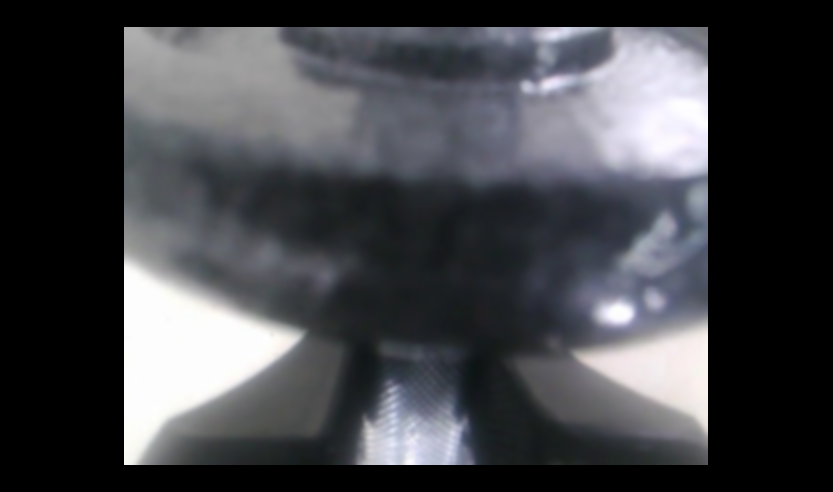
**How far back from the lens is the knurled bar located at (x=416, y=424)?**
Approximately 10.1 cm

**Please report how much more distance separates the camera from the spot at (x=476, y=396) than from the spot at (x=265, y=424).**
Approximately 4.1 cm

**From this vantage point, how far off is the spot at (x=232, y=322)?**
Approximately 19.5 cm

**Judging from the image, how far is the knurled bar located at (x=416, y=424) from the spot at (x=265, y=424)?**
Approximately 5.3 cm

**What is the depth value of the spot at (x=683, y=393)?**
Approximately 23.0 cm

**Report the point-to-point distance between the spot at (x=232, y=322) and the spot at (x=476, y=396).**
Approximately 13.4 cm

